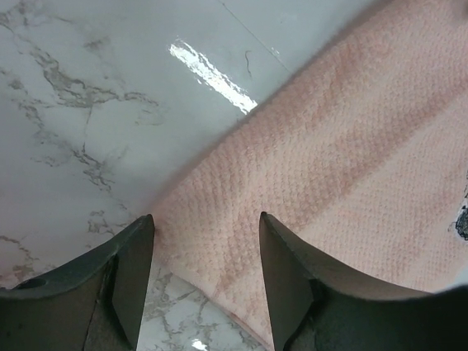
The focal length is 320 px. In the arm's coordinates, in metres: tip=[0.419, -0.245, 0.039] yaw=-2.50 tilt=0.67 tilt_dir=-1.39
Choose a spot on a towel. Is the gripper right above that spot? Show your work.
Towel: at (353, 155)
Where the gripper would land: (193, 206)
Gap right in the picture ~ 0.104 m
Gap up in the picture ~ 0.017 m
Picture right, in the arm's axes = (cos(yaw), sin(yaw)) = (cos(-2.50), sin(-2.50)) = (-0.801, -0.598)
Picture up, in the arm's axes = (-sin(yaw), cos(yaw)) = (0.598, -0.801)
Move = gap right * picture right + gap up * picture up = 0.104 * (-0.801, -0.598) + 0.017 * (0.598, -0.801) = (-0.073, -0.076) m
Goal = tip + move = (0.419, -0.245) + (-0.073, -0.076) = (0.346, -0.321) m
Length of the move = sqrt((-0.073)**2 + (-0.076)**2) = 0.105 m
Lined up (within 0.02 m)? 0.105 >= 0.02, so no
